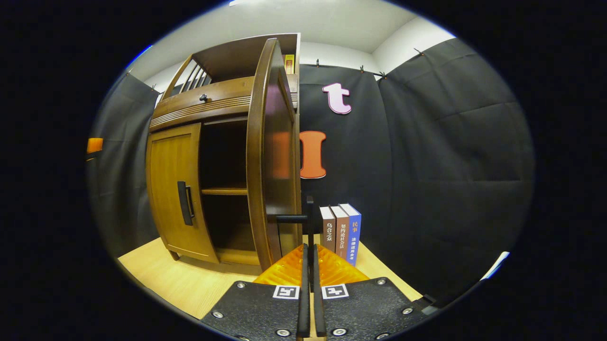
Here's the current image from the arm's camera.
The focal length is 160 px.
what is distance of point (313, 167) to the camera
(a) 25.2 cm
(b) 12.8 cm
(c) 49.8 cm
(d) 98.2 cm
(d) 98.2 cm
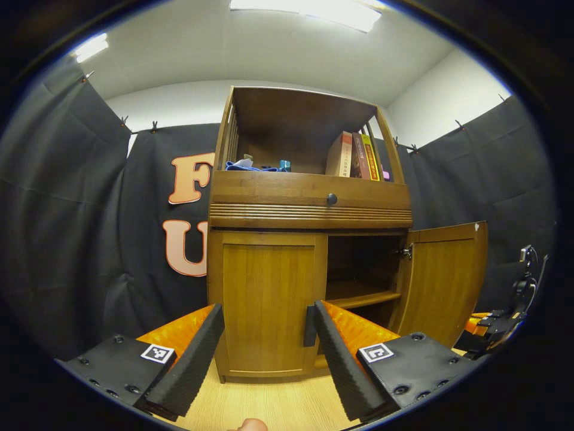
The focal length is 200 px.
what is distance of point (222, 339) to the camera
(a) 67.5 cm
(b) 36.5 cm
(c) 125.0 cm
(b) 36.5 cm
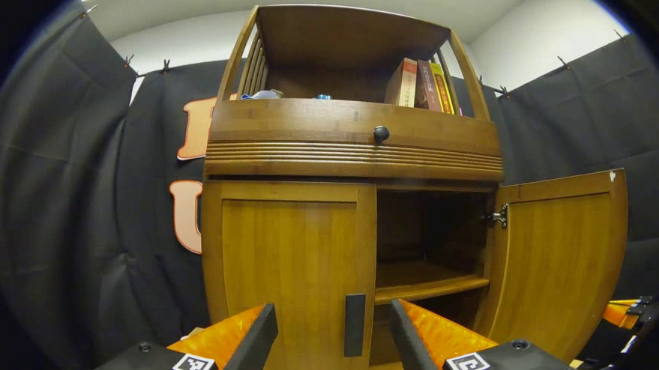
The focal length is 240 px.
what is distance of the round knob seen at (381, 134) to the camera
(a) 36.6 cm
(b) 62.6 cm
(a) 36.6 cm
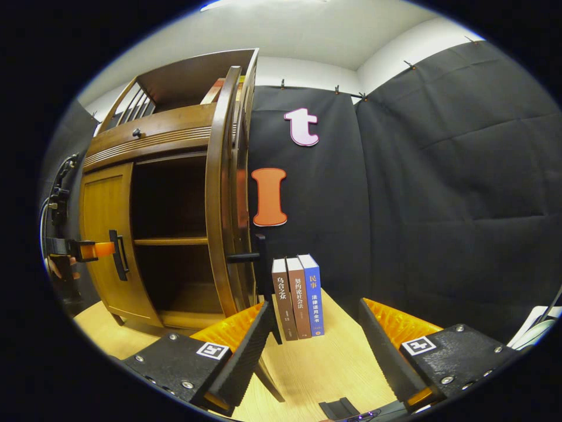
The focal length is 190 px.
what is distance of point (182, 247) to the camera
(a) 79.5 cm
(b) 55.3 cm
(a) 79.5 cm
